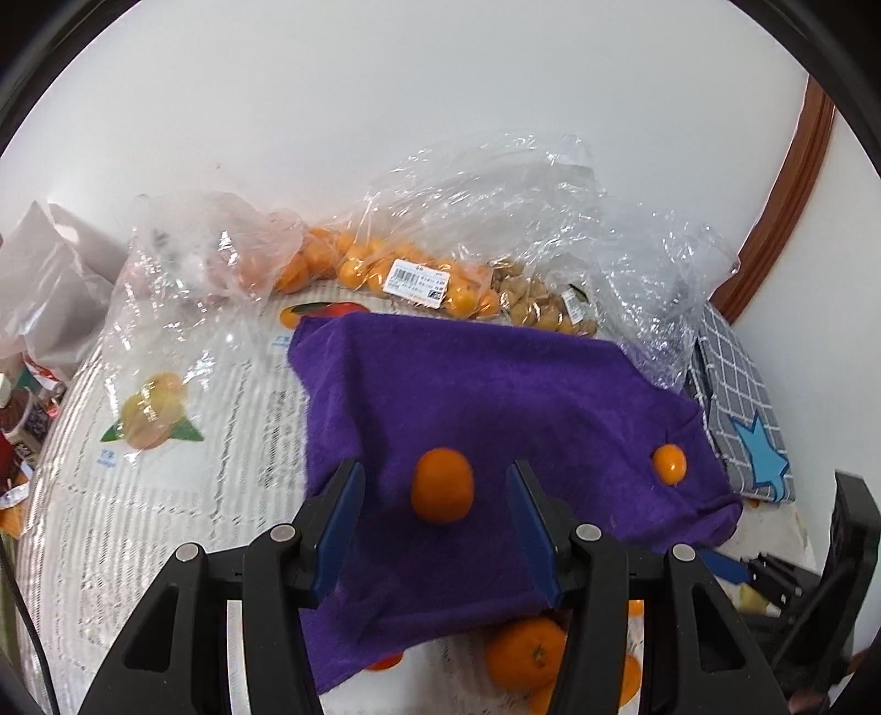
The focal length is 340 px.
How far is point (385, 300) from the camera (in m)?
0.32
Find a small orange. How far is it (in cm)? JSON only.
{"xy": [441, 490], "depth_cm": 16.6}
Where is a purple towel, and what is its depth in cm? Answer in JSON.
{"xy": [396, 388], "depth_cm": 24.2}
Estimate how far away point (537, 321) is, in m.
0.34
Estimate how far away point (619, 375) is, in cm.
31.5
